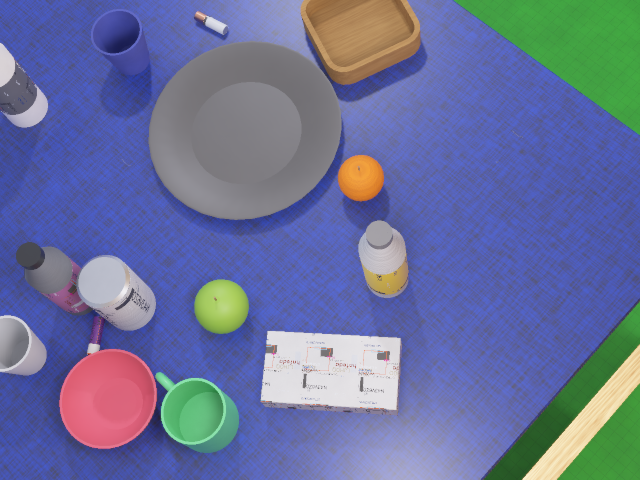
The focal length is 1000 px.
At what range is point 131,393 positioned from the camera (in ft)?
4.147

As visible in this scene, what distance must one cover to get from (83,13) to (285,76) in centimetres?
32.6

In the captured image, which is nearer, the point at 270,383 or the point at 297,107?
the point at 270,383

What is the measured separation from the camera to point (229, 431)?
1.203m

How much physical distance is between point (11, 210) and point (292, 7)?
1.584 ft

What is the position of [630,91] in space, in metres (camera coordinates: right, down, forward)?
(0.650, -0.311, 2.100)

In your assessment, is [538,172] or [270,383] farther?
[538,172]

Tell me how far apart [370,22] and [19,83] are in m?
0.483

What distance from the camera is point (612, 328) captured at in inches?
48.17

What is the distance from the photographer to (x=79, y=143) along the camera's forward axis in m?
1.393

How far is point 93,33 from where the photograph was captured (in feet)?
4.463

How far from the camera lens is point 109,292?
1.185 metres

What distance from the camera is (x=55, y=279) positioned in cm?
119.0

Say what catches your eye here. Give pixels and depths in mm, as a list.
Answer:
- bottle [384,260]: 1145 mm
- battery [211,22]: 1415 mm

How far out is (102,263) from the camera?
1.198 m

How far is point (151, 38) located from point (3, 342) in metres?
0.475

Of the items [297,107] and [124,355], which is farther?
[297,107]

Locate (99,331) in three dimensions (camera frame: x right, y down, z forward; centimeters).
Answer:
(-28.3, 11.7, 128.7)
